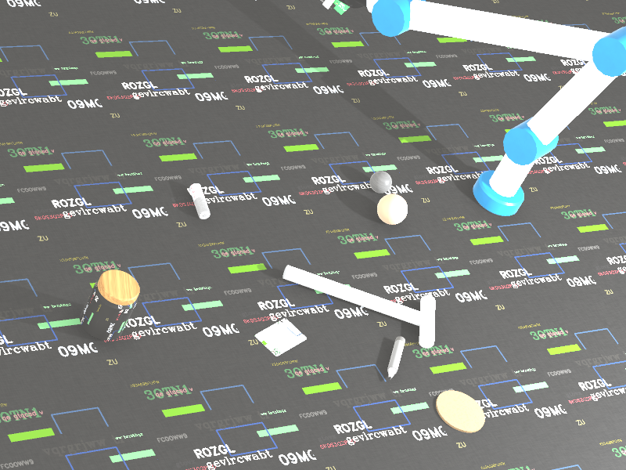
(1) Please tell me the depth of the card @ (280,337) as seen from the camera. Measure in meters. Number only.
Solution: 3.68
(2) Please tell me the depth of the jar @ (109,305) as seen from the camera. Measure in meters. Number only.
Solution: 3.45
(3) Please tell me the depth of the ball @ (392,209) as seen from the camera. Measure in meters. Number only.
Solution: 3.98
